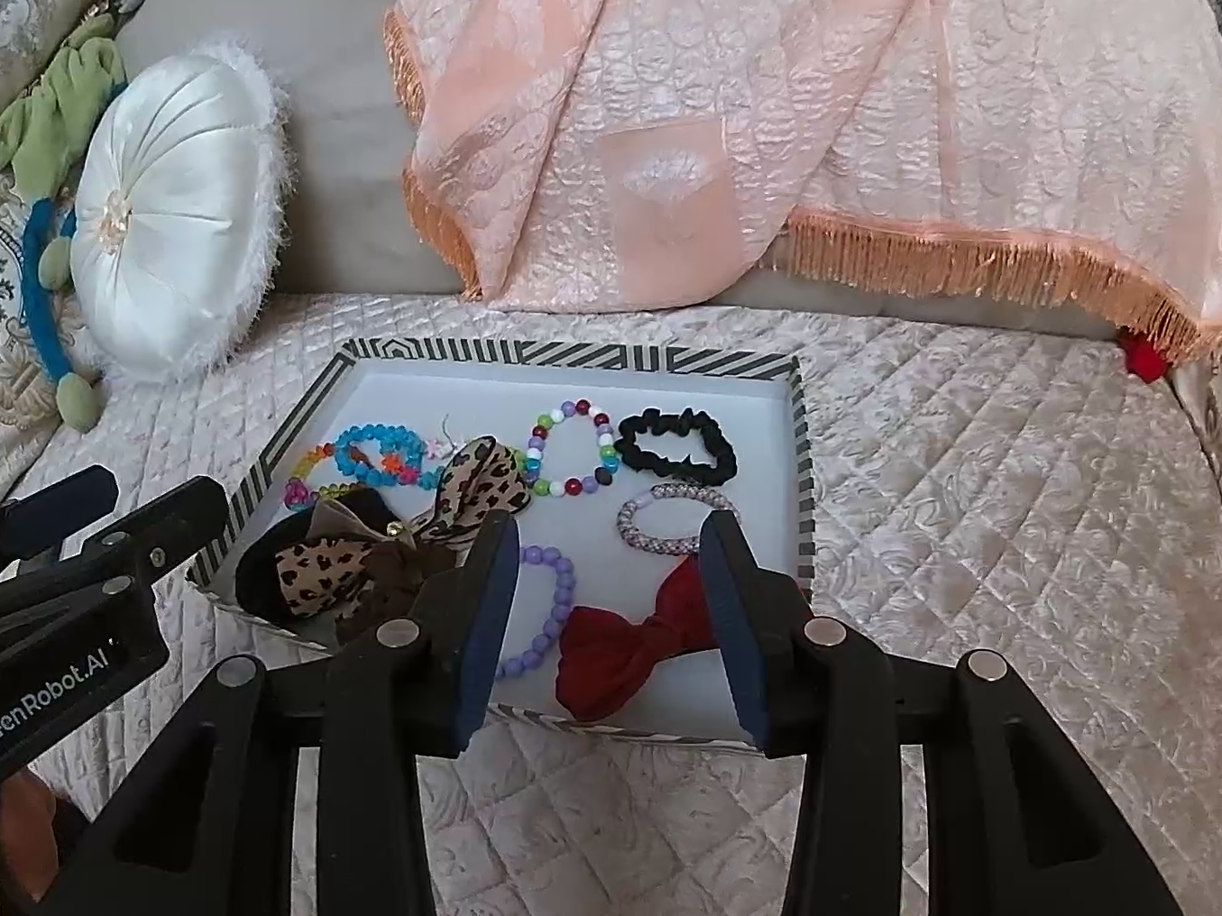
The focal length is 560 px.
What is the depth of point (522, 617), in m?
0.258
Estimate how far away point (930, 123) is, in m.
0.294
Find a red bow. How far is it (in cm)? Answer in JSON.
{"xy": [607, 654], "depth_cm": 22.1}
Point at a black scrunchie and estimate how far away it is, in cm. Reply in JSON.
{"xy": [657, 423], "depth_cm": 33.5}
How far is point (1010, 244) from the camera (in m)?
0.311
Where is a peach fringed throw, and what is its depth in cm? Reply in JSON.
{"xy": [877, 28], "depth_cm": 27.5}
